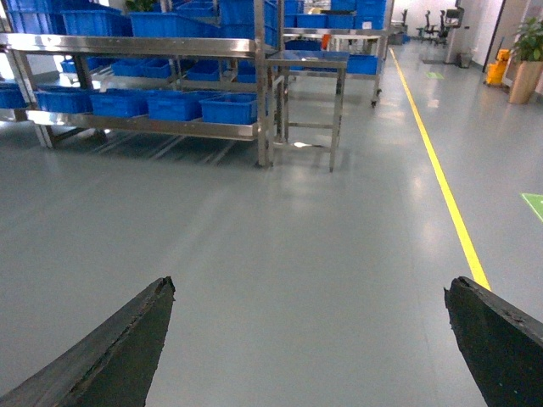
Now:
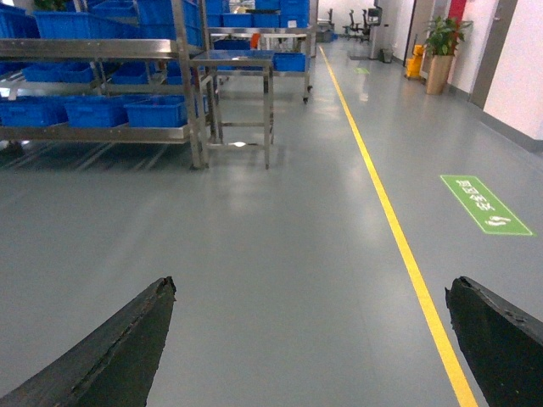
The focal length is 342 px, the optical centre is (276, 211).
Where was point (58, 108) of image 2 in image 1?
[141, 101]
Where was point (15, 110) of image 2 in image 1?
[105, 101]
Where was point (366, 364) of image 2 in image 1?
[428, 386]
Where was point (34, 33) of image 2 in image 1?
[128, 32]
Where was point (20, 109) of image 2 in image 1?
[109, 101]
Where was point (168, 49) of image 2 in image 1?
[246, 48]
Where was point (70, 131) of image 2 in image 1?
[149, 122]
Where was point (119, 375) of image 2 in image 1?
on the gripper
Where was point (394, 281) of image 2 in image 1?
hidden
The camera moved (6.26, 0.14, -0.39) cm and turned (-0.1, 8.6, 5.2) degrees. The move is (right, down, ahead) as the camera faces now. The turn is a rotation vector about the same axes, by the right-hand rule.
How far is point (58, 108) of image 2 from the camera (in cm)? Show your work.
Same point in image 1: (141, 101)
Lens distortion: small
With the camera's turn undone = (141, 101) rotated by (0.1, -8.6, -5.2) degrees = (67, 108)
Disparity in x = 67 − 58 = 9 px, too small to triangulate
Depth ≈ 247.0 cm
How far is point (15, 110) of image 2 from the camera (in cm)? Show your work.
Same point in image 1: (105, 101)
Lens distortion: small
With the camera's turn undone = (105, 101) rotated by (0.1, -8.6, -5.2) degrees = (24, 110)
Disparity in x = 24 − 15 = 9 px, too small to triangulate
Depth ≈ 231.9 cm
